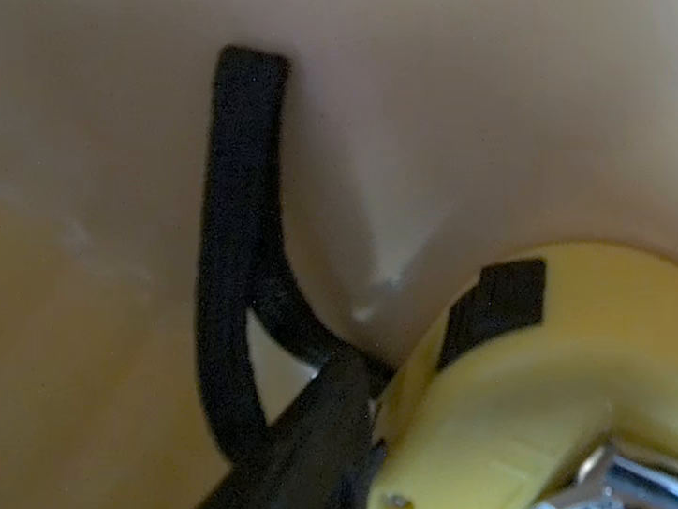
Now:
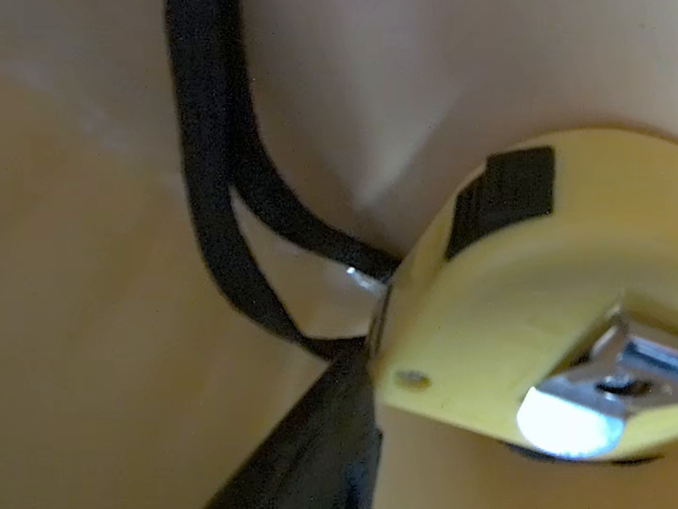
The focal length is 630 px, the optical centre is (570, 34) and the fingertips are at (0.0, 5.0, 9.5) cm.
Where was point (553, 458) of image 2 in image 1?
out of view
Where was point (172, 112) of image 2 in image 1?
[197, 227]
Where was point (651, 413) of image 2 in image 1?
out of view
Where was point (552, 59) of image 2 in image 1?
[541, 177]
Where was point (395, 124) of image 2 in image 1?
[393, 235]
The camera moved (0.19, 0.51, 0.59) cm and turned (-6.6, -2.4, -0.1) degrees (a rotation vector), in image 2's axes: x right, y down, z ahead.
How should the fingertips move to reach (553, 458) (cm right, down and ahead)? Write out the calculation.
In image 1: out of view, so can't triangulate
Depth ≈ 11.3 cm
Right of the camera ≈ -0.3 cm
Down from the camera ≈ 7.1 cm
Offset = (right, down, depth) - fingertips = (-0.3, 7.1, 11.3) - (0.0, 5.0, 9.5) = (-0.3, 2.1, 1.8) cm
Is that point where the fingertips would close? no
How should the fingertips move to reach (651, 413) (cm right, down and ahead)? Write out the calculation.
In image 1: out of view, so can't triangulate
Depth ≈ 9.7 cm
Right of the camera ≈ 1.2 cm
Down from the camera ≈ 5.5 cm
Offset = (right, down, depth) - fingertips = (1.2, 5.5, 9.7) - (0.0, 5.0, 9.5) = (1.2, 0.5, 0.2) cm
Is that point where the fingertips would close? yes
